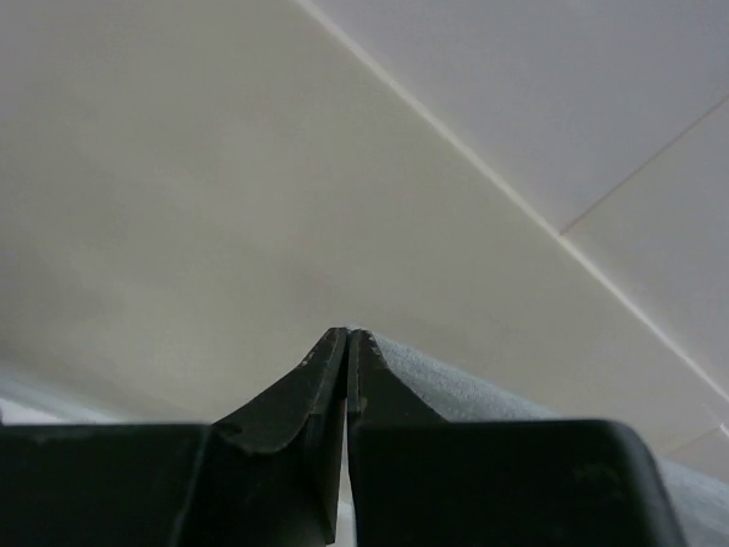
Question: Estimate the camera's range to point (250,299). [cm]
Answer: About 50.9 centimetres.

Question: Estimate the camera's range to point (328,180). [cm]
Answer: About 43.7 centimetres.

Question: Estimate the camera's range to point (217,472). [cm]
Answer: About 3.4 centimetres.

Question: Estimate the camera's range to point (665,320). [cm]
Answer: About 63.8 centimetres.

Question: Estimate the camera's range to point (232,296). [cm]
Answer: About 50.3 centimetres.

